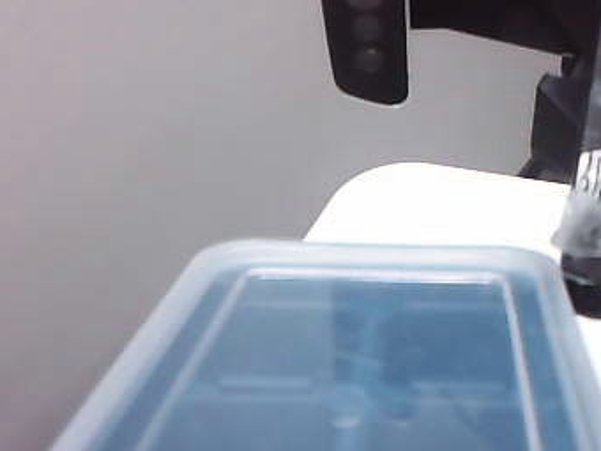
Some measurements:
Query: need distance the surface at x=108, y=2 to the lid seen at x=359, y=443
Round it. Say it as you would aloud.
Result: twenty-nine inches
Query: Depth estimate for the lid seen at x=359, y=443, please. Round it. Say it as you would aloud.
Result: five inches
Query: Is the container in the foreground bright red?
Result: No, it is blue.
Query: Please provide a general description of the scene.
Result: A blue, translucent-looking rectangular container with rounded corners fills the lower part of the view. A bright white surface with a rounded corner lies behind it, and black objects are visible along the top and right against a plain grey background.
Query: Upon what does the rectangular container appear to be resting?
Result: The container appears to be resting on a bright white surface.
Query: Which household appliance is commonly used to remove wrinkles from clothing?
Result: A clothes iron.
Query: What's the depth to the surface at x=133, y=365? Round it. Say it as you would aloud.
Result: six inches
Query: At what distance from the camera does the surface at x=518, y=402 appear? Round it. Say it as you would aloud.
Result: five inches
